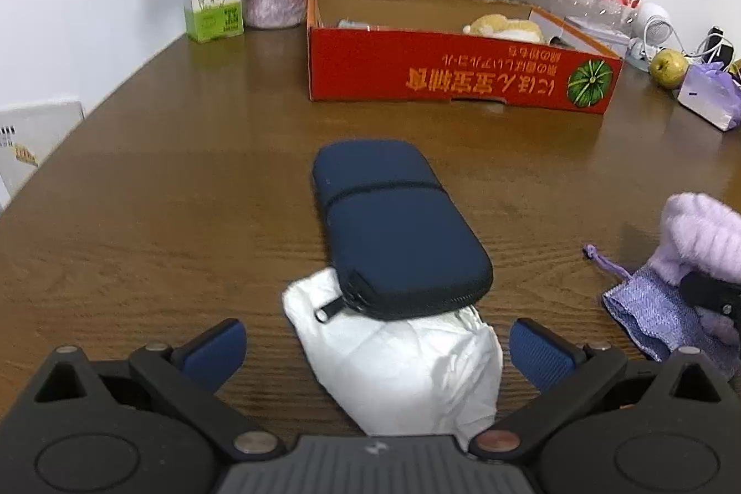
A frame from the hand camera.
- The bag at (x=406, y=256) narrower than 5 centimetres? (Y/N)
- N
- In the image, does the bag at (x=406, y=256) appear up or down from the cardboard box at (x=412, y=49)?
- down
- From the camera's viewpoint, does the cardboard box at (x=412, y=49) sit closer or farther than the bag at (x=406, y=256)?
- farther
